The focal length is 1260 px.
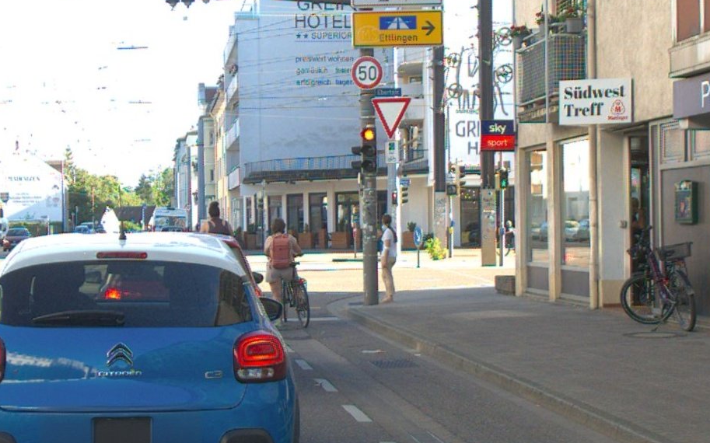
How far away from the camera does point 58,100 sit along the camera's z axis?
130 ft

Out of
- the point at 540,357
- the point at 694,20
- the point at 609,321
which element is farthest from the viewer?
the point at 609,321

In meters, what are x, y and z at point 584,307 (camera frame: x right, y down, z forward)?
(3.52, 1.27, 19.69)

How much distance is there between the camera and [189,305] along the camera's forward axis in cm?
566

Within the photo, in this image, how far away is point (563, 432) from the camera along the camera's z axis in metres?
9.38

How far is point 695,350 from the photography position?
13.4m

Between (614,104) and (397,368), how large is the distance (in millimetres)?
6010

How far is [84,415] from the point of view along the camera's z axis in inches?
214

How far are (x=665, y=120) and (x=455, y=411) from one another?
303 inches

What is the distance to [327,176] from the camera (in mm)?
66843

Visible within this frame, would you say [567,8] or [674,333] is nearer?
[674,333]

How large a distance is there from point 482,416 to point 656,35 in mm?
8367

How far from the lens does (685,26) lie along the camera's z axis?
48.7 feet

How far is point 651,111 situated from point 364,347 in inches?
197

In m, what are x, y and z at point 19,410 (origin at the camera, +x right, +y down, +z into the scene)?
(-1.47, 0.79, 5.40)

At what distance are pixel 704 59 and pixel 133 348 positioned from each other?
1024cm

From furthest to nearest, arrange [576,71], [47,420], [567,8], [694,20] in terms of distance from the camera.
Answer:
[567,8]
[576,71]
[694,20]
[47,420]

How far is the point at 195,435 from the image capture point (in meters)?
5.53

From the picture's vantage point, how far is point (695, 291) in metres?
15.4

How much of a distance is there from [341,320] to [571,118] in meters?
5.28

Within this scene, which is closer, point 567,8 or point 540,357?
point 540,357

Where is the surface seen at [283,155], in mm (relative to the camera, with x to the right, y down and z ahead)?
(-4236, -3737, 73985)

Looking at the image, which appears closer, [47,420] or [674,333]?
[47,420]
